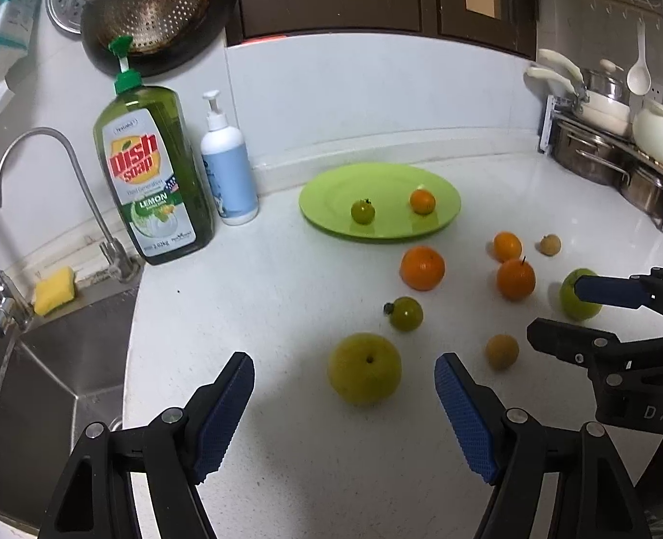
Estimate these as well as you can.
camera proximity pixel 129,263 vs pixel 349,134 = pixel 129,263
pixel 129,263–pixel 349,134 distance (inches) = 15.9
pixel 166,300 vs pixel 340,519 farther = pixel 166,300
